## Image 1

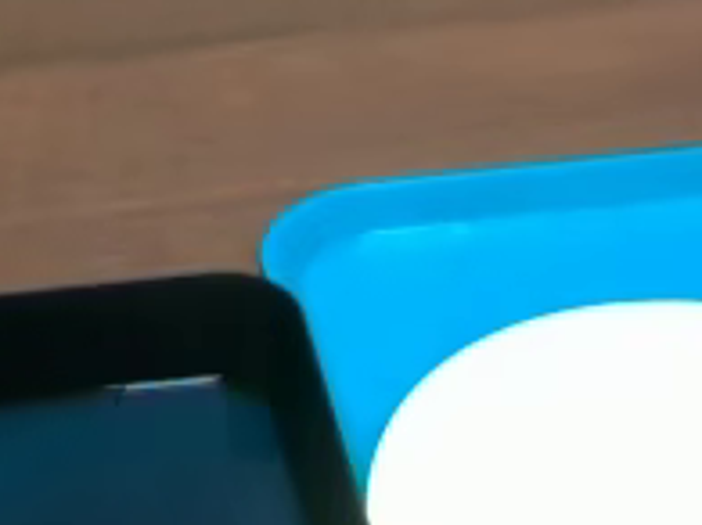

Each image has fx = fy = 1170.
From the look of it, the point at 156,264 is 44.2 centimeters from the camera.
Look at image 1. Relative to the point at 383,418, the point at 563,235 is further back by 8.9 centimeters.
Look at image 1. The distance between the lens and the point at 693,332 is 37.8 centimeters.
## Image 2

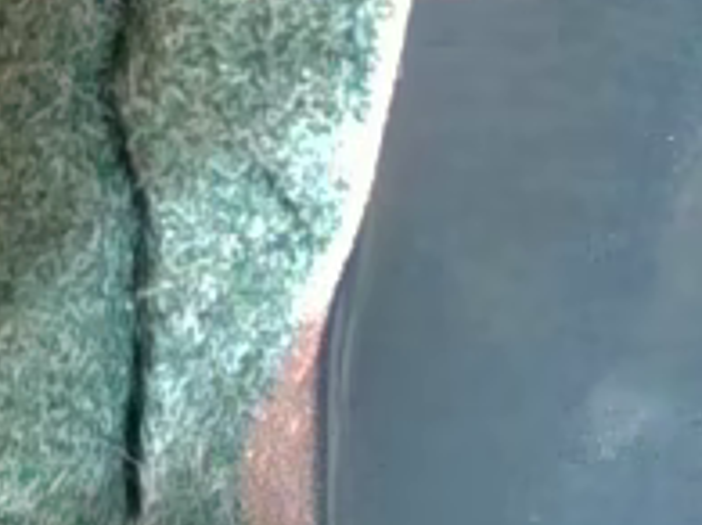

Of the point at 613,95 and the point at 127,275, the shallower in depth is the point at 127,275.
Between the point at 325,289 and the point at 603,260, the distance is 3.8 centimeters.
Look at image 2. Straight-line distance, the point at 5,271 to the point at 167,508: 2.0 centimeters.
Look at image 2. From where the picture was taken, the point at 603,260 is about 11.0 centimeters away.
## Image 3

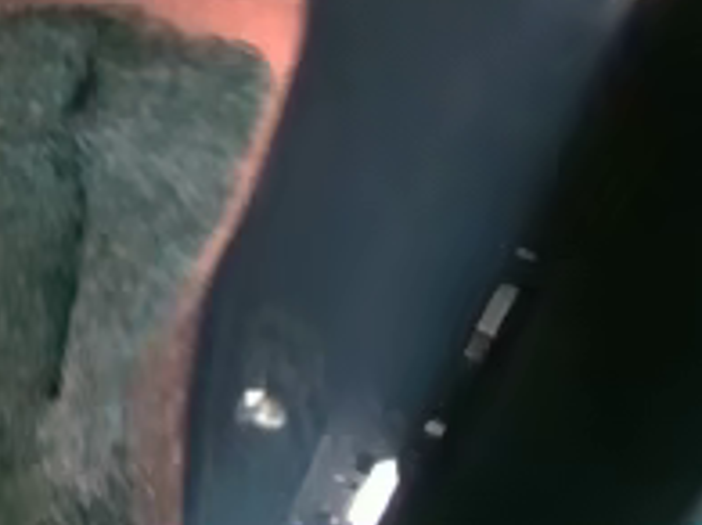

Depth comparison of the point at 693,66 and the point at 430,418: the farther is the point at 430,418.
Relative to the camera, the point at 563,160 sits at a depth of 13.4 centimeters.
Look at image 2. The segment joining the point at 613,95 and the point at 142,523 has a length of 5.5 centimeters.
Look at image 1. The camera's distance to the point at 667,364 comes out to 37.4 centimeters.
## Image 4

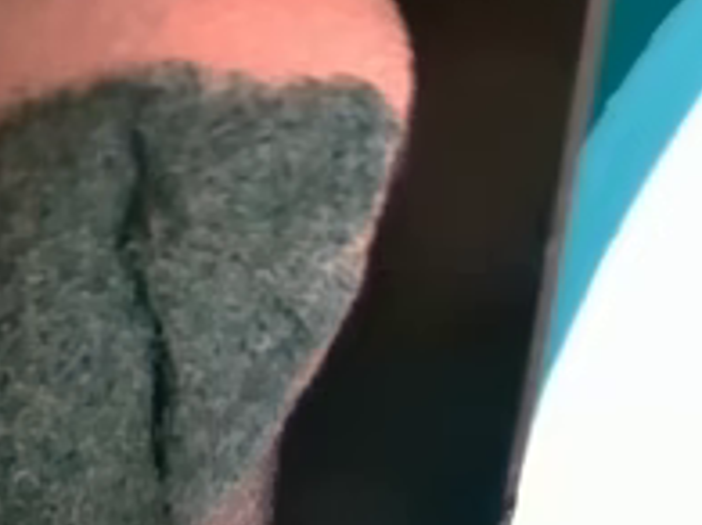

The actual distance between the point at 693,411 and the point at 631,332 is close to 1.4 centimeters.
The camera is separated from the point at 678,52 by 11.6 centimeters.
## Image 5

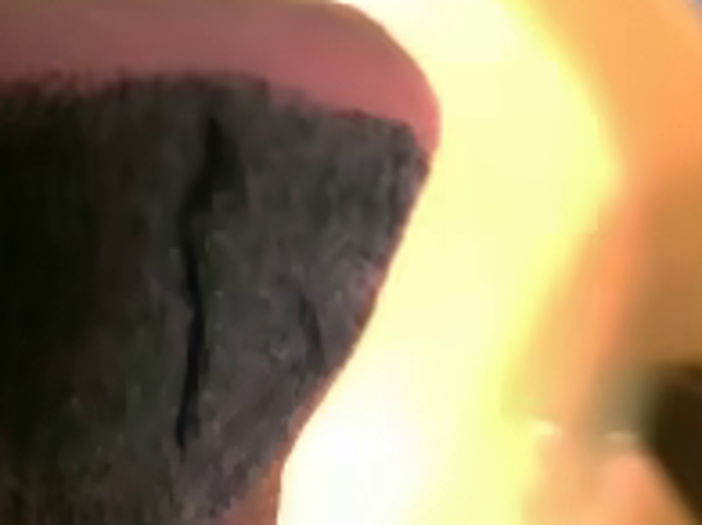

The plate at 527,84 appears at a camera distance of 16.4 centimeters.
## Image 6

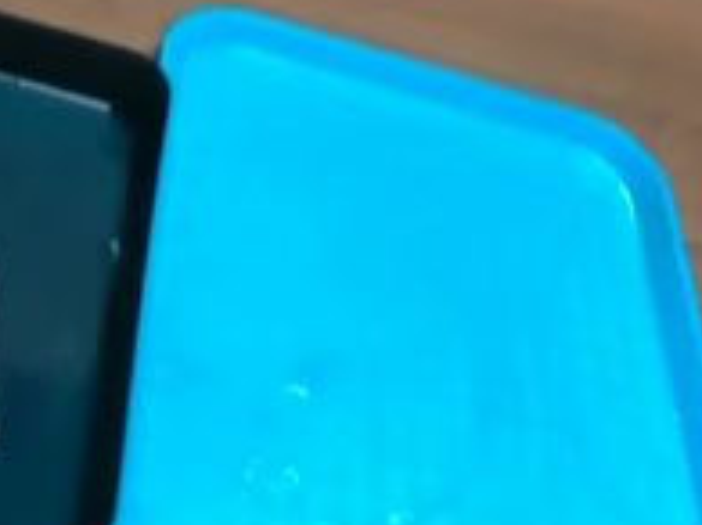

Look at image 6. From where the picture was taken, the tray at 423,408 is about 56.0 centimeters away.
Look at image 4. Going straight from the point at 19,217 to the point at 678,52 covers 6.5 centimeters.
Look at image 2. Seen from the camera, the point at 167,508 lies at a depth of 7.9 centimeters.
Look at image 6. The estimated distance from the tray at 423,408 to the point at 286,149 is 15.5 centimeters.
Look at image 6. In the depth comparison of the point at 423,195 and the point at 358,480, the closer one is the point at 358,480.
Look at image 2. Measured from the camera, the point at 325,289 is 8.0 centimeters away.
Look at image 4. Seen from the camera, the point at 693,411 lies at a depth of 13.4 centimeters.
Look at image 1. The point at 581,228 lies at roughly 46.2 centimeters from the camera.
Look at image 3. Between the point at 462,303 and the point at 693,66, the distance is 3.7 centimeters.
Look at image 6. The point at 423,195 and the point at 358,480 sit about 18.0 centimeters from each other.
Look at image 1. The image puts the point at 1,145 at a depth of 52.1 centimeters.
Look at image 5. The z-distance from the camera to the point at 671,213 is 17.9 centimeters.
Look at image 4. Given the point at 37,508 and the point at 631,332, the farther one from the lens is the point at 631,332.
